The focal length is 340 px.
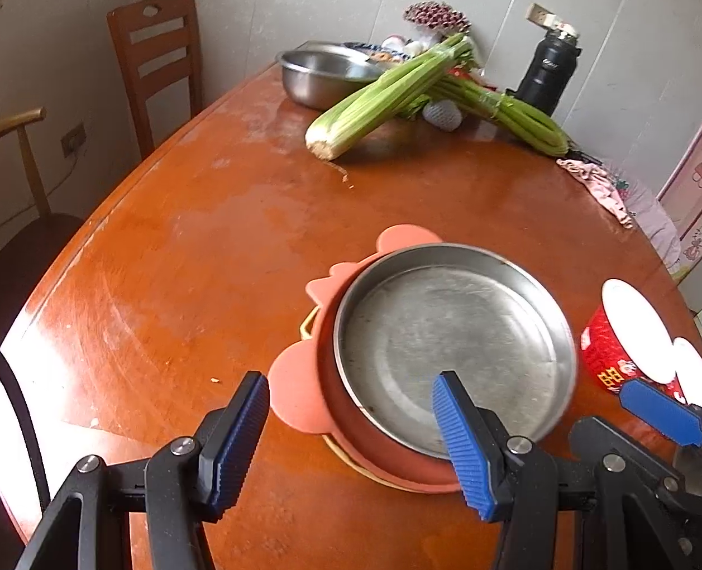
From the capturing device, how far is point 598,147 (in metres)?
1.06

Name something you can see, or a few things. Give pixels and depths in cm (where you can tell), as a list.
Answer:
- shallow steel plate (455,339): 19.5 cm
- steel basin (326,72)
- pink cloth (600,183): 52.7 cm
- salmon-pink eared bowl (301,395): 14.9 cm
- black flask (548,72): 54.8 cm
- round wooden table (201,245): 23.5 cm

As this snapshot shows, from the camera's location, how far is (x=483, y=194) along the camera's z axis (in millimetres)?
386

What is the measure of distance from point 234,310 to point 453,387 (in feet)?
0.48

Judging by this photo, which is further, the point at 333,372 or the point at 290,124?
the point at 290,124

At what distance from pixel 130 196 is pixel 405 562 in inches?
13.19

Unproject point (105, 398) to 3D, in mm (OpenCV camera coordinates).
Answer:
(-136, 62, 147)

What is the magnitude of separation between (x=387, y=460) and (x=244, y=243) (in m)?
0.18

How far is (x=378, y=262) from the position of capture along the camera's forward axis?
205 millimetres

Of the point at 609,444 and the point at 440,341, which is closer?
the point at 609,444

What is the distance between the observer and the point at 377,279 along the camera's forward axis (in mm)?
207

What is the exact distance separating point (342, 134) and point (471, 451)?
1.036 feet

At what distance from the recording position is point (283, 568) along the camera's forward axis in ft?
0.39

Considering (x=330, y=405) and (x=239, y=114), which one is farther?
(x=239, y=114)

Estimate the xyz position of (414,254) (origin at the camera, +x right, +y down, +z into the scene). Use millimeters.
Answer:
(40, -19, 215)

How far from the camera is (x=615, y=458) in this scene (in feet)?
0.20

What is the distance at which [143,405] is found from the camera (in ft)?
0.50

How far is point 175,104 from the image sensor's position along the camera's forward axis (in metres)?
1.02
